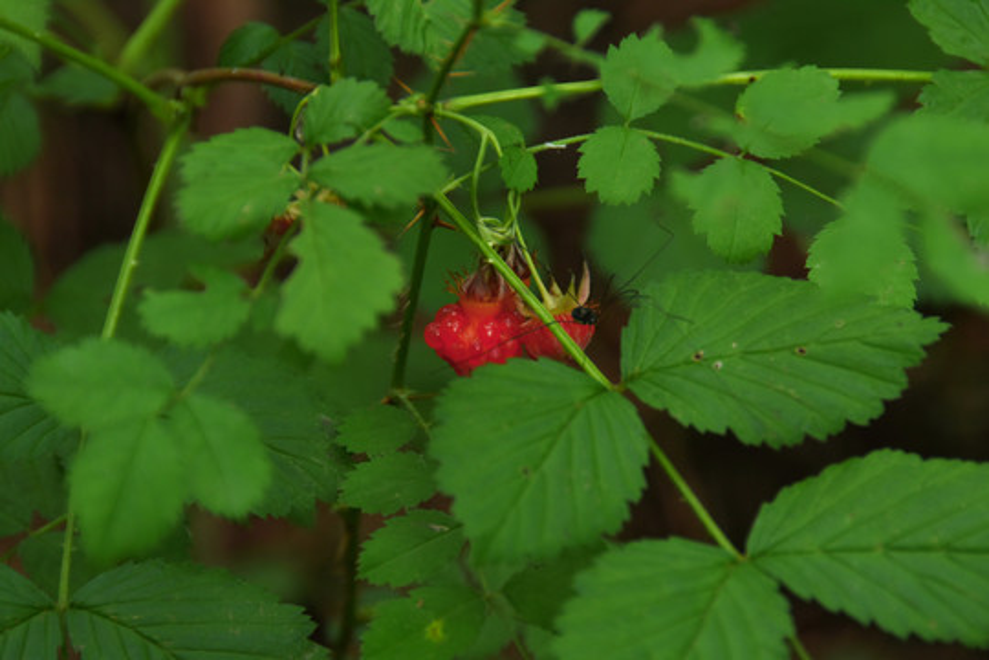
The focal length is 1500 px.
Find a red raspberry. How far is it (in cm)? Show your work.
Pixel: (478, 323)
Edge pixels: (451, 365), (504, 281)
Apparent span = sqrt((504 - 451)**2 + (365 - 281)**2) = 99 px
Physical span ~ 1.5 cm
Depth = focal length * physical span / apparent span = 1500 * 1.5 / 99 = 22.7 cm
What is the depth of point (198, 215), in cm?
19.4
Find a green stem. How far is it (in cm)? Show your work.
Pixel: (143, 224)
Edge pixels: (103, 338), (185, 116)
Apparent span = sqrt((185 - 103)**2 + (338 - 116)**2) = 237 px
Physical span ~ 3.8 cm
Depth = focal length * physical span / apparent span = 1500 * 3.8 / 237 = 24.1 cm
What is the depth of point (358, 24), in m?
0.26
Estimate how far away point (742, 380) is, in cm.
21.1
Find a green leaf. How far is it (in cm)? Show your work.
Pixel: (766, 356)
Edge pixels: (623, 349), (916, 360)
Apparent span = sqrt((916 - 623)**2 + (360 - 349)**2) = 293 px
Physical span ~ 4.2 cm
Depth = focal length * physical span / apparent span = 1500 * 4.2 / 293 = 21.5 cm
